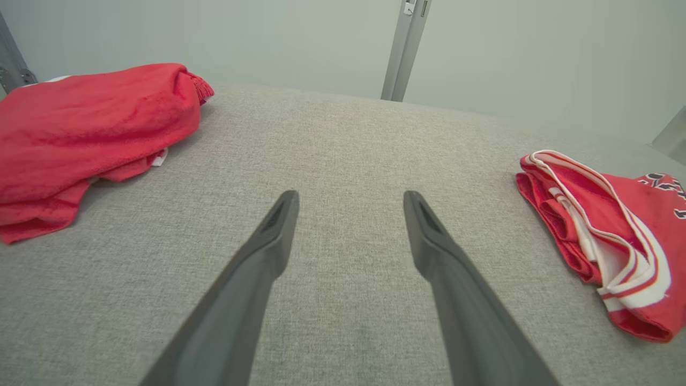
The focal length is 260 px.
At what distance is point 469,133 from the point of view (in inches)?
14.15

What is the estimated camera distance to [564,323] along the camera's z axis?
0.17 m

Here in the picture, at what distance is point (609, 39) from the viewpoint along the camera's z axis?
2.212ft

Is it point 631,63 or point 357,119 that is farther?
point 631,63

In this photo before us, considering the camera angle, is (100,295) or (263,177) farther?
(263,177)

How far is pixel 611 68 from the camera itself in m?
0.72

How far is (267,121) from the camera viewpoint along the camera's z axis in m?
0.31

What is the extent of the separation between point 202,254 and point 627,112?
1.24 metres

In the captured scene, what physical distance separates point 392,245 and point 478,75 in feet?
2.40

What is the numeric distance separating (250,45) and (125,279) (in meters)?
0.66

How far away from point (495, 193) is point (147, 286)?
0.963ft

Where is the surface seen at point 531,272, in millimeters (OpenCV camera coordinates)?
(144, 67, 195)

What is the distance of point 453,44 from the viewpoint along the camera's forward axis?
682 mm

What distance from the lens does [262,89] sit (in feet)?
1.30

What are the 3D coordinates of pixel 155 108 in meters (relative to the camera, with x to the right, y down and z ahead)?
(-0.157, -0.064, 0.215)

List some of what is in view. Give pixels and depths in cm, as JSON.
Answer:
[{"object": "jersey", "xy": [616, 236], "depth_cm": 18.9}, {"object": "crumpled garment", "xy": [81, 124], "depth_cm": 18.5}]

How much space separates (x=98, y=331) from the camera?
13.3 centimetres

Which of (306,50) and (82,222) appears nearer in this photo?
(82,222)
